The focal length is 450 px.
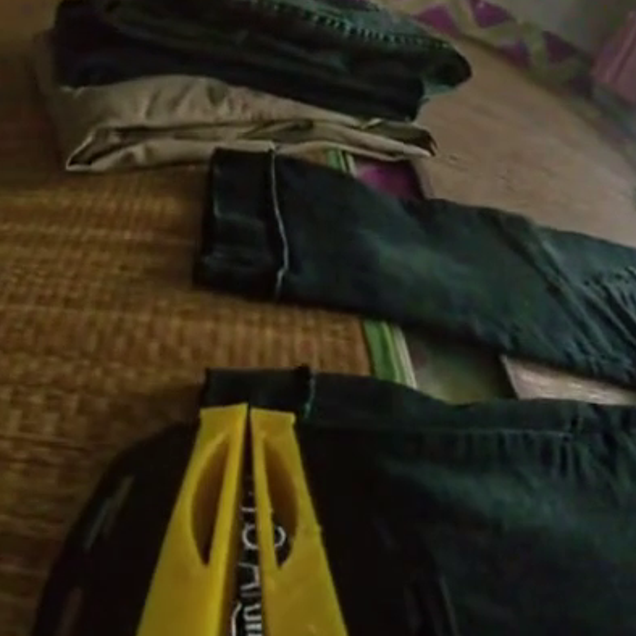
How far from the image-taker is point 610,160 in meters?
1.112

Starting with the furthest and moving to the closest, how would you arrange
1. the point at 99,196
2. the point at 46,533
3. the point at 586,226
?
1. the point at 586,226
2. the point at 99,196
3. the point at 46,533

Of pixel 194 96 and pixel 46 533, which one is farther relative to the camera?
pixel 194 96

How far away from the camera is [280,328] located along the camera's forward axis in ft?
0.909

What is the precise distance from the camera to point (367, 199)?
15.69 inches

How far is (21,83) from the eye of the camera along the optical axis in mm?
443

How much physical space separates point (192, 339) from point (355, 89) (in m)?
0.352

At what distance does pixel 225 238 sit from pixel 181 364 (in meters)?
0.103

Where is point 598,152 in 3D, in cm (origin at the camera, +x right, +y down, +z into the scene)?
(76.8, -47.6, 111.1)

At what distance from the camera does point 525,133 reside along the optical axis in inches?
36.10

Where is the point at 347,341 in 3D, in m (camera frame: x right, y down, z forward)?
(0.019, 0.014, 0.287)

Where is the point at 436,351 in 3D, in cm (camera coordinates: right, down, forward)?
(8.4, 2.2, 32.0)

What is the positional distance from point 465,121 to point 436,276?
0.582 m

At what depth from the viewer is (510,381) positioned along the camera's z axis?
33.0 cm

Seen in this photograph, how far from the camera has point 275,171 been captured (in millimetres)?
377

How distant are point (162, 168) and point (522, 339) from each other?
0.326 metres

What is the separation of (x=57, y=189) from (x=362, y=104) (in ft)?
1.065

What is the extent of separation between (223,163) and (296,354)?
19.3 centimetres

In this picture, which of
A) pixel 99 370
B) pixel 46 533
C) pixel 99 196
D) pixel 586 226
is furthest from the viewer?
pixel 586 226

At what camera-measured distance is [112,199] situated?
0.322 meters

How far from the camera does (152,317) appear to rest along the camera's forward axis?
0.833ft

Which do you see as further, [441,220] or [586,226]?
[586,226]

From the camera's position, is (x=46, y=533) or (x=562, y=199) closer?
(x=46, y=533)
